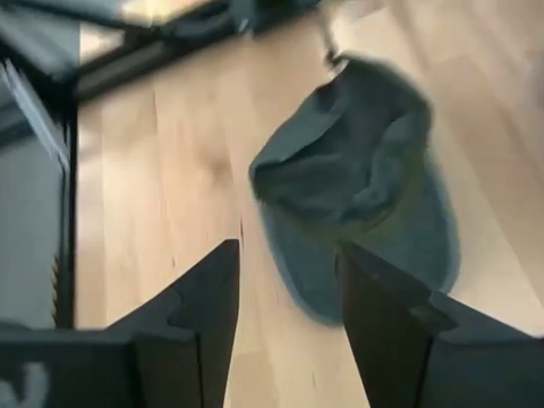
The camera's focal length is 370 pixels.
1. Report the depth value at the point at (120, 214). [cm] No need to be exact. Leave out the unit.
48
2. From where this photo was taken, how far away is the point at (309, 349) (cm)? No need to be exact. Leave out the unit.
35
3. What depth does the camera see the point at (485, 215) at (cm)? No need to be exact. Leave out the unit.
35
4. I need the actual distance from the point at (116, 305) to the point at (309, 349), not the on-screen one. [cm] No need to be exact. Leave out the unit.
24
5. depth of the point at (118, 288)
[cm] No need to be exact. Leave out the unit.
44
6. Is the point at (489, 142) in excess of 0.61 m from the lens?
No.
